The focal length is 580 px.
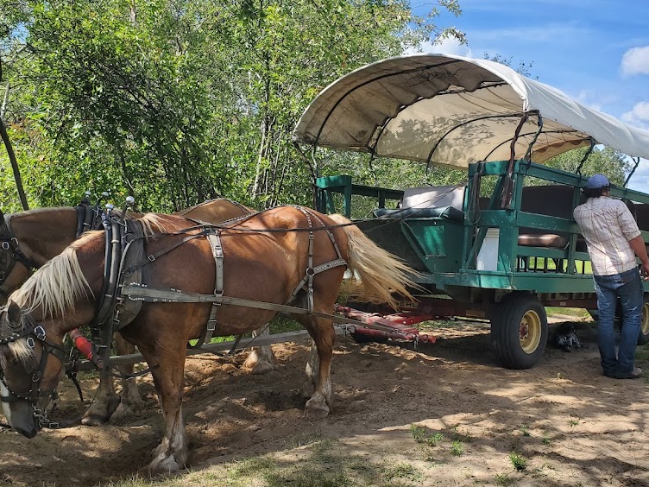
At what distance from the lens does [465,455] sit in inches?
146

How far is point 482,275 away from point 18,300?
4.00 metres

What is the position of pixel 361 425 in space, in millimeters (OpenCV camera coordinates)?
(282, 1394, 4390)

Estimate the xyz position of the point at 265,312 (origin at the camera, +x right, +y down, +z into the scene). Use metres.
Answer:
(-0.45, 0.52, 4.39)

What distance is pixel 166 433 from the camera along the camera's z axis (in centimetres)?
384

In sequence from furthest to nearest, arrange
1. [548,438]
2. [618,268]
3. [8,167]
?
1. [8,167]
2. [618,268]
3. [548,438]

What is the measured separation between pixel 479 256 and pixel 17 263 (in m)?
4.04

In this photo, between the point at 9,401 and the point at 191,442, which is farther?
the point at 191,442

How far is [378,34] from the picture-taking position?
10.6 meters

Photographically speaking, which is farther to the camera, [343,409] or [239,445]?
[343,409]

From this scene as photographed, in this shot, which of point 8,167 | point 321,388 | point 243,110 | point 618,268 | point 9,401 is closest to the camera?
point 9,401

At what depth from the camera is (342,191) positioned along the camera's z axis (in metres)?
6.80

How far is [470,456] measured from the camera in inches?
146

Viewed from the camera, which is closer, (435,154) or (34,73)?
(34,73)

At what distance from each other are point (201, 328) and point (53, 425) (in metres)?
1.09

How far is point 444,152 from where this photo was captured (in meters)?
8.46

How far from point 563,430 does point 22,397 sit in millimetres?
3656

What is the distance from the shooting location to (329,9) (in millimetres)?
8149

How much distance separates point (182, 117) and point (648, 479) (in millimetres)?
6016

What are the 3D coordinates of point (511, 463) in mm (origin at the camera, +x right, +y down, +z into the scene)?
(1172, 1378, 3583)

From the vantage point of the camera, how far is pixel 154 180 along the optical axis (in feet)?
23.9

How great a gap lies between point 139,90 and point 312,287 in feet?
12.0

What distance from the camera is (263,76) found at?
8.62m
